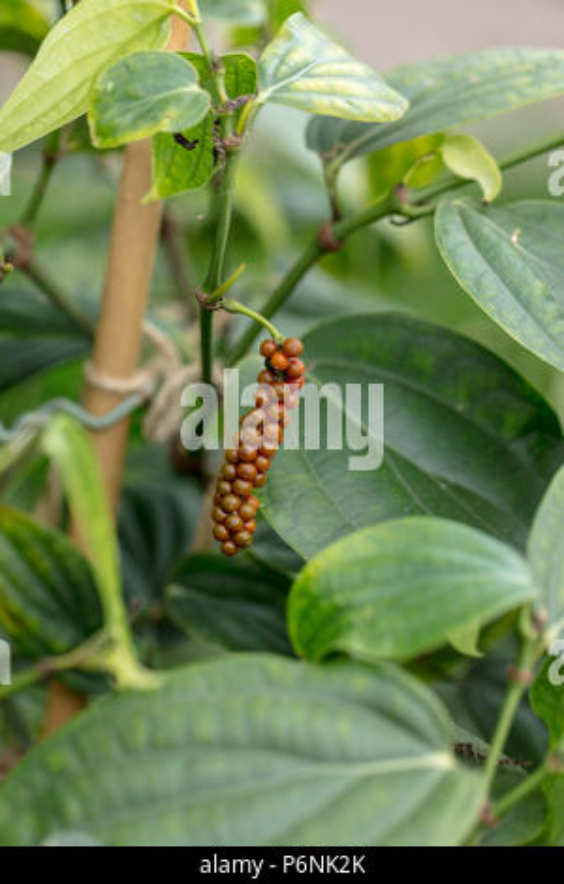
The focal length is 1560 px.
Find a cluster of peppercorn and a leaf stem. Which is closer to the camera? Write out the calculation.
Cluster of peppercorn: at (256, 444), depth ~ 40.1 cm
Leaf stem: at (510, 708), depth ~ 33.5 cm
Compare the depths: 33.5 < 40.1
Closer to the camera: leaf stem
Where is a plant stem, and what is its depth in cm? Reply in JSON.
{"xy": [42, 181], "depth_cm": 50.1}
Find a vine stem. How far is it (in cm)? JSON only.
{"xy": [219, 211], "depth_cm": 40.8}
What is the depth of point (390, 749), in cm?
33.8
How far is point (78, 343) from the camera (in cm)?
56.5
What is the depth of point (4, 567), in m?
0.36
